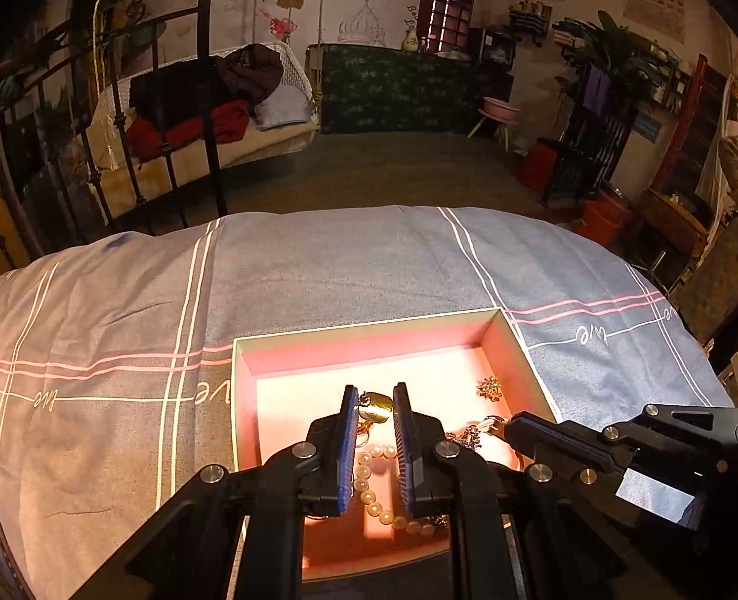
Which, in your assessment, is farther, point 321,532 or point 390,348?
point 390,348

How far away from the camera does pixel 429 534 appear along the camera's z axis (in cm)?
15.3

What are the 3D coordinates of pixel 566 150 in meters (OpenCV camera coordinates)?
(1.261, -0.984, 1.479)

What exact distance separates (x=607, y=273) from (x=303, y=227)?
1.463ft

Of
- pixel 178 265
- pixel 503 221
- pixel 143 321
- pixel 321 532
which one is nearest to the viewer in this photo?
pixel 321 532

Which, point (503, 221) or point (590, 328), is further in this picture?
point (503, 221)

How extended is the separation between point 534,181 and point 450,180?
628mm

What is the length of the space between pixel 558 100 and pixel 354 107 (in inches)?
72.81

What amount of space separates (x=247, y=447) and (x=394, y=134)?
257.2 centimetres

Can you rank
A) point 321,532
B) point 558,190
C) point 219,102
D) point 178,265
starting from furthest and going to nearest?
point 558,190
point 219,102
point 178,265
point 321,532

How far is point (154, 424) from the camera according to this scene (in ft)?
0.624

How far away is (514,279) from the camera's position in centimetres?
32.3

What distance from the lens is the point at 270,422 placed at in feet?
0.652

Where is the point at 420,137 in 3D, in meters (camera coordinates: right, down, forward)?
(0.416, -1.361, 2.255)

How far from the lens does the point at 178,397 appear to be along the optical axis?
0.211 meters

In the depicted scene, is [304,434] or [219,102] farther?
[219,102]

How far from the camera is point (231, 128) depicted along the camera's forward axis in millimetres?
1059

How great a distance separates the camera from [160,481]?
160 mm

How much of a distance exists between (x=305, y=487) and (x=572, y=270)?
415mm

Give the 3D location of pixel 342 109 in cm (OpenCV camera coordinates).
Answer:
(-21.3, -145.4, 198.9)

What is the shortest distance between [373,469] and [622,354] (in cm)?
31.5

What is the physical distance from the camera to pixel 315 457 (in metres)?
0.077

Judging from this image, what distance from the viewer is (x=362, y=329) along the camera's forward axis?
206mm
